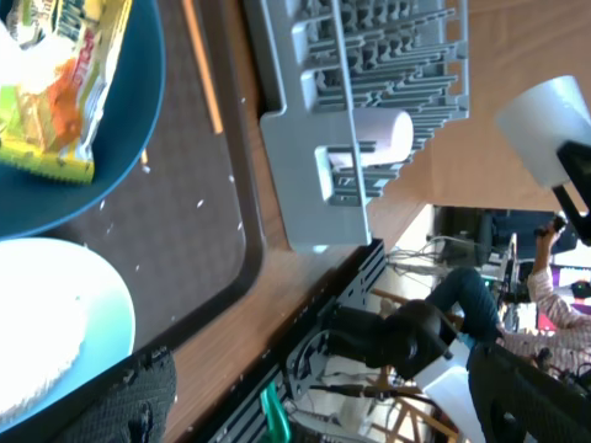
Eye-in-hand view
What's the camera depth reading for the spot at (390, 193) in millimetres? 712 millimeters
From the camera's point of view, is the spot at (361, 126) or the spot at (115, 176) farther away? The spot at (361, 126)
The spot at (253, 106) and the spot at (107, 357): which is further from the camera? The spot at (253, 106)
Which object lies further away from the lens, the spot at (188, 92) or the spot at (533, 22)? The spot at (533, 22)
Give an estimate of the distance between the spot at (188, 92) and the spot at (107, 357). Give it in millimetres. 204 millimeters
How far apart are the spot at (390, 193) and the spot at (533, 22) in real space, point to point in millimetres? 409 millimeters
How long would a straight line from the spot at (253, 106) to the spot at (115, 176) be in millimetres? 195 millimeters
